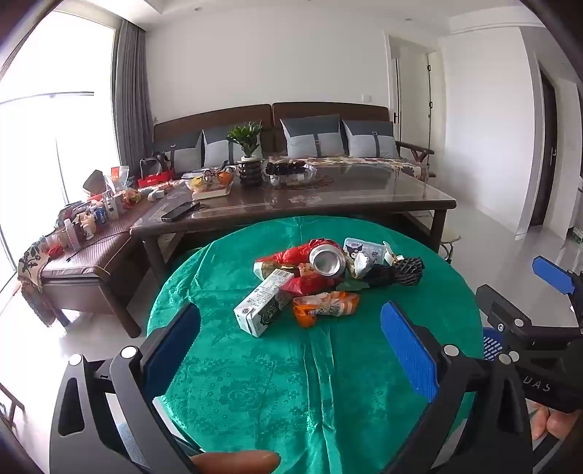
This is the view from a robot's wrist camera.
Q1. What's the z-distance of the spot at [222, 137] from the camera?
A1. 189.1 cm.

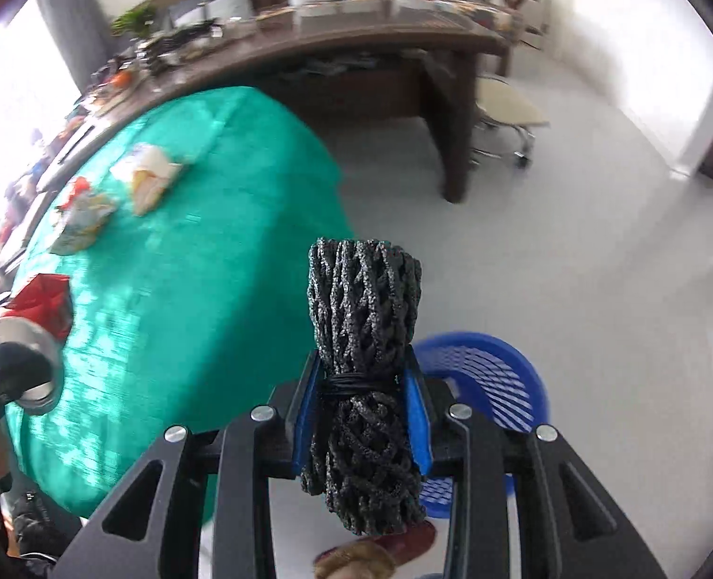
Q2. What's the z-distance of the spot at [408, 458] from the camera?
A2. 8.8 cm.

